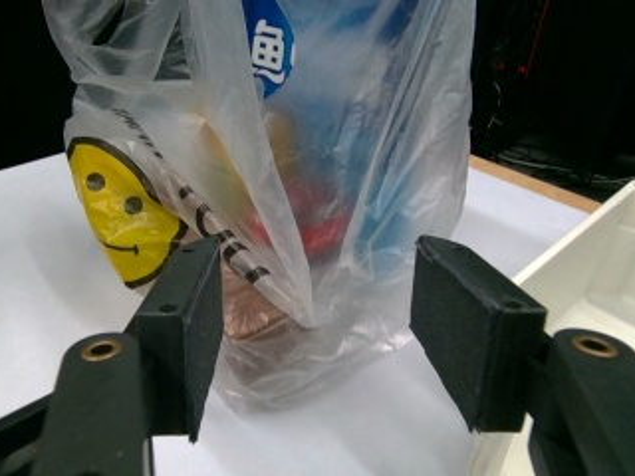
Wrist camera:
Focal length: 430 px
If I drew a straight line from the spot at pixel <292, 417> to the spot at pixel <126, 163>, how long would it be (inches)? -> 7.1in.
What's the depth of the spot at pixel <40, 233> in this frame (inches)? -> 14.3in.
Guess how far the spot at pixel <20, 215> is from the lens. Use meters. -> 0.382m.
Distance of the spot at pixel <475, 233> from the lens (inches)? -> 14.7in.
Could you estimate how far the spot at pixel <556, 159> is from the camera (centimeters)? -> 180.2cm.
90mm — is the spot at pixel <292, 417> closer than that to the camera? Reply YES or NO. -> NO.
